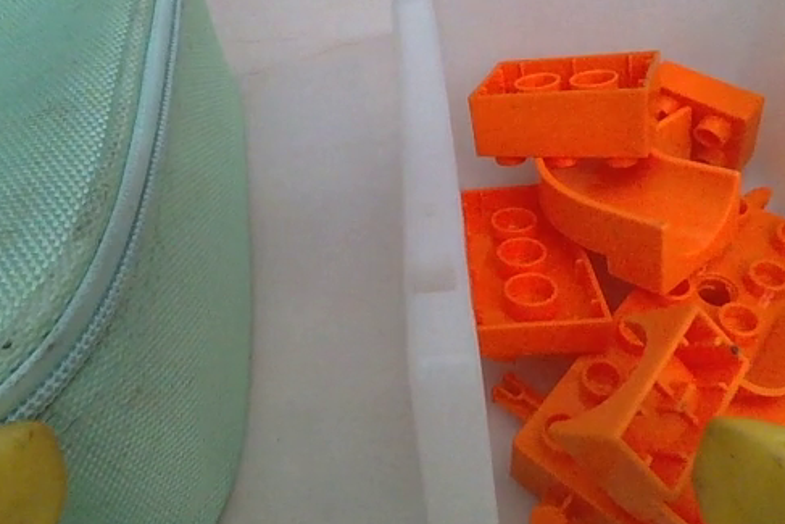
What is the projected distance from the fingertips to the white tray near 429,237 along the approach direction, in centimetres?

Around 2.3 cm forward.

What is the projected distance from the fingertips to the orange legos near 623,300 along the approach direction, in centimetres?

Around 6.0 cm forward.

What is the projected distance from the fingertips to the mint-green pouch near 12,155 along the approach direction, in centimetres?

Around 4.0 cm forward.

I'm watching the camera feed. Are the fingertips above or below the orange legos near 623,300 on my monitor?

In the shot, the fingertips are below the orange legos near 623,300.

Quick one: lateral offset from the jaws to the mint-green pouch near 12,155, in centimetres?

About 6.7 cm left, I think.

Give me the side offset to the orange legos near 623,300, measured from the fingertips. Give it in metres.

Best guess: 0.060 m right.

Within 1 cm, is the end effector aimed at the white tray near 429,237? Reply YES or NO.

NO

